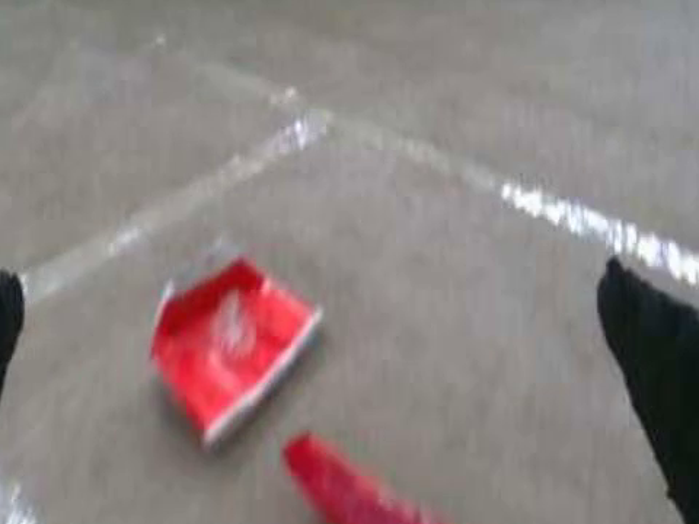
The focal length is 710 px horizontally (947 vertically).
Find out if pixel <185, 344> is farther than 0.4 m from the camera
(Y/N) Y
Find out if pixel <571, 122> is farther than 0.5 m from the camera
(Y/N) Y
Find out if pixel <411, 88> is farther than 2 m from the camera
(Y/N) N
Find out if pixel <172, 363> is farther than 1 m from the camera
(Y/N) N
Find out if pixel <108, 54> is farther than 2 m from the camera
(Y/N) N
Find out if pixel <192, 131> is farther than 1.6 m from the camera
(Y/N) N
